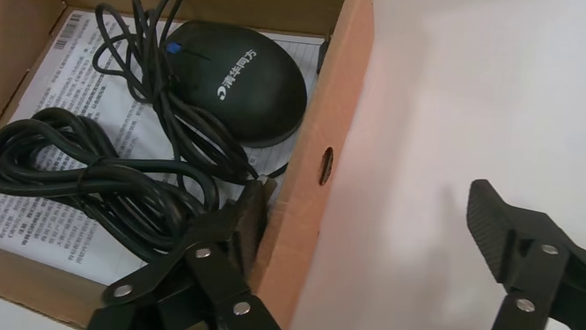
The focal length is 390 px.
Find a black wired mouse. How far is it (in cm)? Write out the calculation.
Pixel: (237, 72)
Opposite edges: (210, 111), (267, 37)
Size in the image = √((267 − 210)² + (111 − 37)²) = 93 px
True size ≈ 5.0 cm
Depth = focal length × true size / size in the image = 390 × 5.0 / 93 = 21.0 cm
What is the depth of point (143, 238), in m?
0.194
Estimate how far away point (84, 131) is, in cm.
21.9
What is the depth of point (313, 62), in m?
0.226
